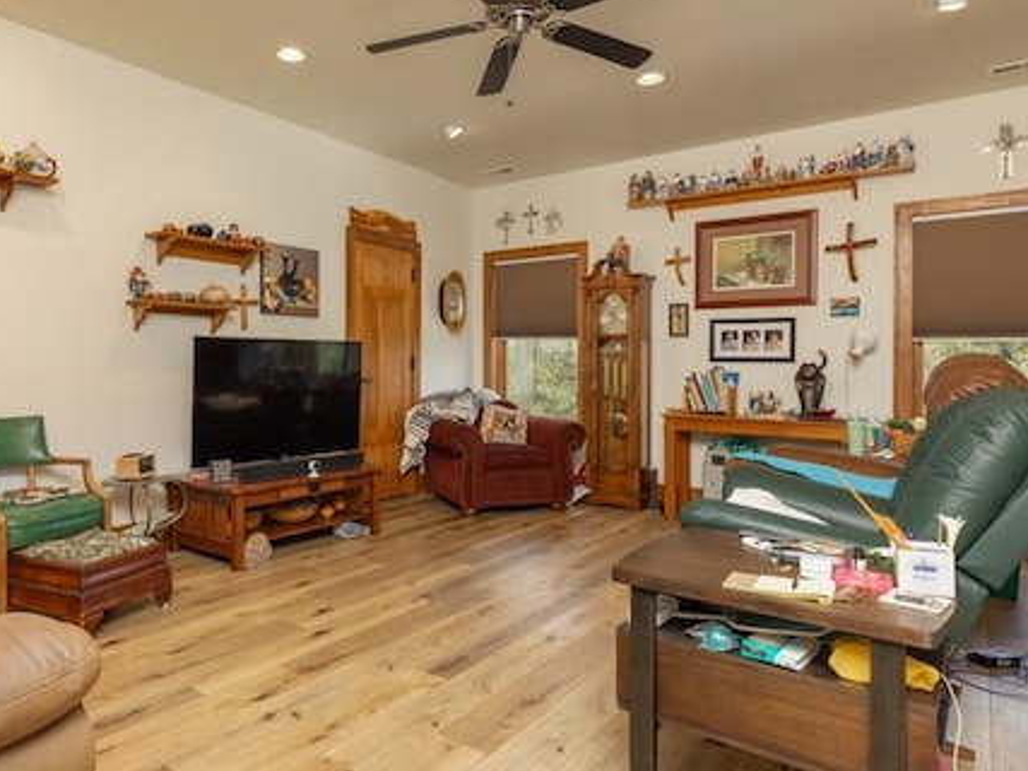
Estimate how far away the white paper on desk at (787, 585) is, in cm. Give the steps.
Opposite edges: (727, 578), (835, 593)
Real span ≈ 22.8 cm
Span in pixels = √((835 - 727)² + (593 - 578)²) = 109 px
Focal length ≈ 710 px
Distance from the camera = focal length · real span / span in pixels = 710 · 22.8 / 109 = 148.5 cm
